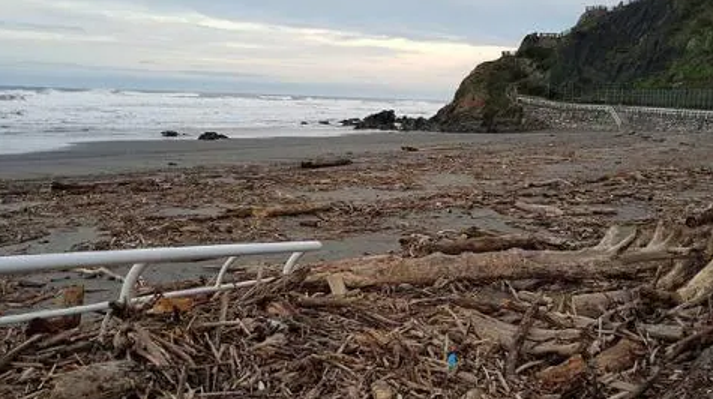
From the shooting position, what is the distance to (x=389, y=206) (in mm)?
12528

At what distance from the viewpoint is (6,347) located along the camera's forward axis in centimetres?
441

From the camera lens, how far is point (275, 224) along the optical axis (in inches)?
432

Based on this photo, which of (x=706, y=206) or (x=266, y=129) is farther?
(x=266, y=129)

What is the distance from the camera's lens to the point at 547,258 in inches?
261

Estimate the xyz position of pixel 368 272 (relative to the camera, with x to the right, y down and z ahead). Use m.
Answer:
(0.10, 0.58, 6.04)

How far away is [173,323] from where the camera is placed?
15.2ft

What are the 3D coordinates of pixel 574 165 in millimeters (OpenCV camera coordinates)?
(6044, -939, 20730)

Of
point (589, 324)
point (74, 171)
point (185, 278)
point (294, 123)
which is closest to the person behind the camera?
point (589, 324)

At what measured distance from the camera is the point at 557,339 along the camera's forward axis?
15.9 ft

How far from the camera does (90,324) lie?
181 inches

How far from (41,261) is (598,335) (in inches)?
134

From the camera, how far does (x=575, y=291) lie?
6.13 meters

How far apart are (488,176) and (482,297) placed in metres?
12.3

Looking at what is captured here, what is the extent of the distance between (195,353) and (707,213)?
6951 mm

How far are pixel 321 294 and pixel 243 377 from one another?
160 centimetres

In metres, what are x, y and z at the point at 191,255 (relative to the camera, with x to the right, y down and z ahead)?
(-1.00, 0.34, 4.68)

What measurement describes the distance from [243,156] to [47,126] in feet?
66.9

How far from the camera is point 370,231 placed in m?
10.3

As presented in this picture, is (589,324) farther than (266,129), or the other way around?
(266,129)

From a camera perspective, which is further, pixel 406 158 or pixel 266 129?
pixel 266 129

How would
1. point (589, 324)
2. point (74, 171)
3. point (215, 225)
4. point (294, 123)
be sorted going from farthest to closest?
point (294, 123) > point (74, 171) > point (215, 225) > point (589, 324)

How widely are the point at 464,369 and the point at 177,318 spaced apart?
1.77 meters
